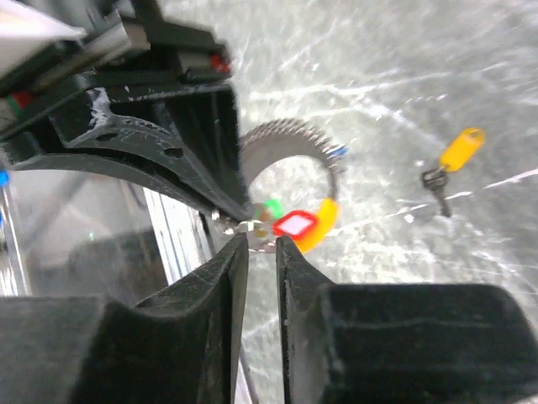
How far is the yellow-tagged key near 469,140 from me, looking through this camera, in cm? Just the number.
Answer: 32.6
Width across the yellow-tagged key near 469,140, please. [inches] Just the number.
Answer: 0.9
